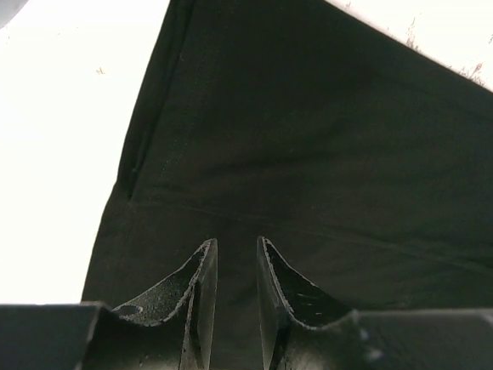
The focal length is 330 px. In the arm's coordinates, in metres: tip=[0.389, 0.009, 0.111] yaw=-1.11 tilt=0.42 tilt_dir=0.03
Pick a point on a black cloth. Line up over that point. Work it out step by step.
Black cloth: pixel (288, 125)
Going straight down, the gripper lands at: (211, 165)
Error right in the image ≈ 0.054 m
Error up in the image ≈ 0.026 m
Image right, in the arm's axes = (cos(yaw), sin(yaw)) = (cos(-1.11), sin(-1.11)) = (0.445, -0.896)
Image up, in the arm's axes = (-sin(yaw), cos(yaw)) = (0.896, 0.445)
Move = error right × image right + error up × image up = 0.054 × (0.445, -0.896) + 0.026 × (0.896, 0.445) = (0.047, -0.037) m
New position = tip + move = (0.389, 0.009) + (0.047, -0.037) = (0.436, -0.028) m
Distance to move = √(0.047² + (-0.037)²) = 0.060 m
Already lined up (within 0.02 m)? 0.060 ≥ 0.02, so no
